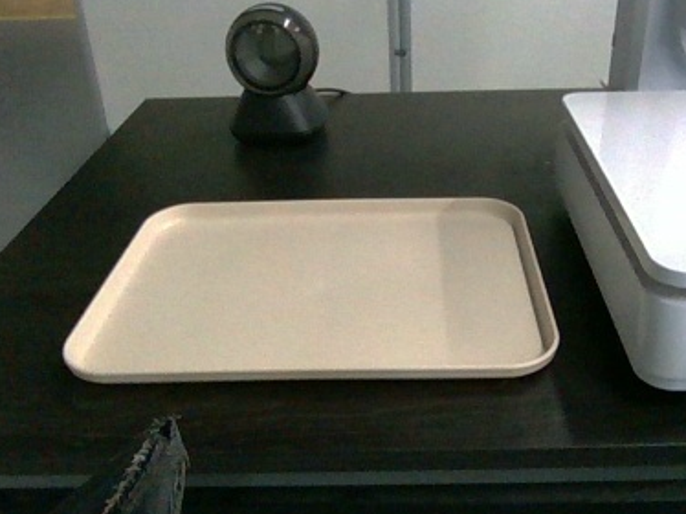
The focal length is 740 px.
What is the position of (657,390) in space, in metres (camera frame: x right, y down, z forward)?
(0.176, 0.075, 0.398)

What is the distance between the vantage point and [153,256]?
574mm

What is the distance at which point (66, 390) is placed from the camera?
449 mm

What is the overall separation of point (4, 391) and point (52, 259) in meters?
0.16

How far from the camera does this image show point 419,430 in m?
0.39

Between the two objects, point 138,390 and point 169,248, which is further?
point 169,248

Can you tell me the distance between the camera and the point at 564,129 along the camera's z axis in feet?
1.84

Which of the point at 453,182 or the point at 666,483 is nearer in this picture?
the point at 666,483

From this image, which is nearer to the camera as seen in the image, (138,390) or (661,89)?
(138,390)

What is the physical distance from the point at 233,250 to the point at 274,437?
20.6cm

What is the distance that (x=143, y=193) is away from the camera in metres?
0.68

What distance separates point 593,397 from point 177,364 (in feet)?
0.81

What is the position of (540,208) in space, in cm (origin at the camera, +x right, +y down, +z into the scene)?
(16.3, -4.0, 59.9)

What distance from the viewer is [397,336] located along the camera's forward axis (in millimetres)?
461

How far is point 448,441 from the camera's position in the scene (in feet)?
1.26

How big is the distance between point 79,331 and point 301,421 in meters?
0.16

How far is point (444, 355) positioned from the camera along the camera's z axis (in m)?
0.44
